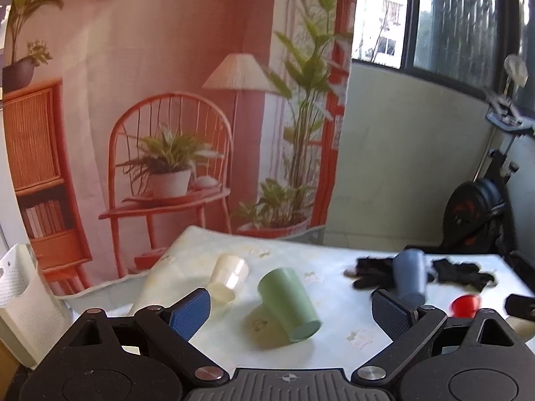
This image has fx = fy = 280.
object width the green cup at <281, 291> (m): 0.060
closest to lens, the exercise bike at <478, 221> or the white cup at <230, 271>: white cup
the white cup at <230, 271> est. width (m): 0.053
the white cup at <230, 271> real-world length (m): 0.085
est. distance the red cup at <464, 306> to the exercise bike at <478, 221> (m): 0.977
